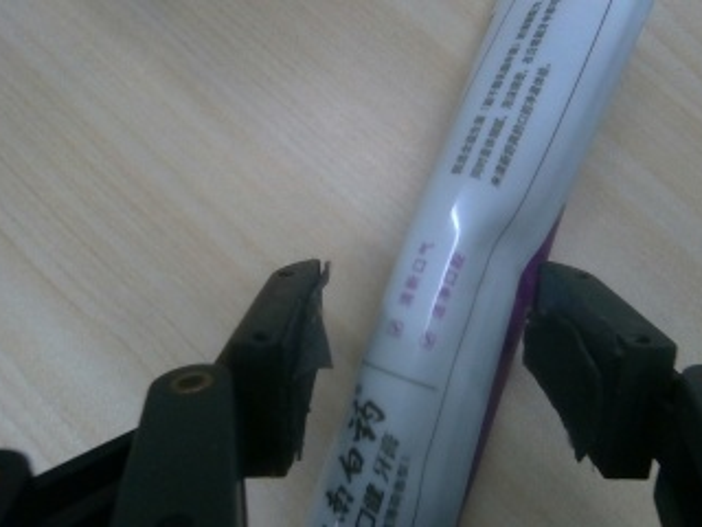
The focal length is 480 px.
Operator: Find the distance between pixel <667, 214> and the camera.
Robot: 12.1 cm
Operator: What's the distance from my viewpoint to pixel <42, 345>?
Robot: 13.2 cm
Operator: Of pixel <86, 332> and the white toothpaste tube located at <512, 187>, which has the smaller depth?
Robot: The white toothpaste tube located at <512, 187>
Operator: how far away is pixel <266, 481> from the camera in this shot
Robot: 12.3 cm
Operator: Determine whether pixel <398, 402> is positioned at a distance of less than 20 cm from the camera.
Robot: Yes
